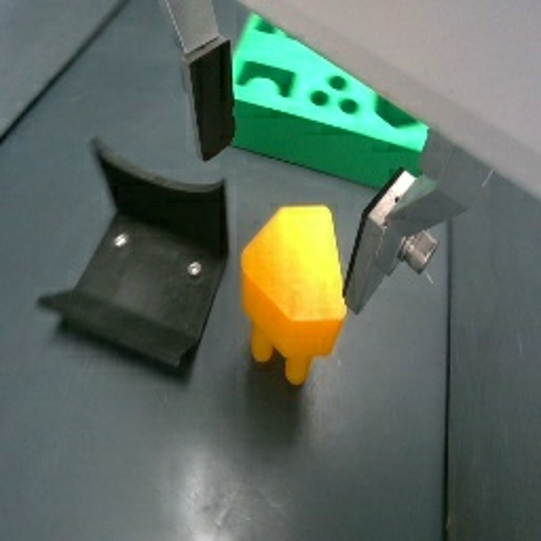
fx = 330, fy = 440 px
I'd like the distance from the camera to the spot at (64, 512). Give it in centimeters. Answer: 22.5 cm
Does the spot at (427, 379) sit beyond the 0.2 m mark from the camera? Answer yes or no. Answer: Yes
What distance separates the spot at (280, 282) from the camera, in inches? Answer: 7.5 in
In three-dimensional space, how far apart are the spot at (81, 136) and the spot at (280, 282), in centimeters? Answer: 31.8 cm
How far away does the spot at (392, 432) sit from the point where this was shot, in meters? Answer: 0.256 m
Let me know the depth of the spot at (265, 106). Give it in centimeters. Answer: 33.9 cm
